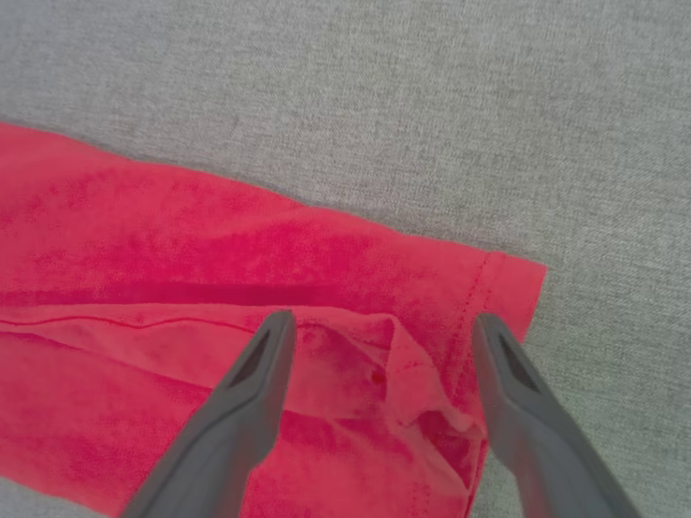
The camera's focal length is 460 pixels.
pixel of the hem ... <499, 283>
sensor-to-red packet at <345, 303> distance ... Not in frame
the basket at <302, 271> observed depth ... Not visible
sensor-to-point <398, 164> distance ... 6.2 inches
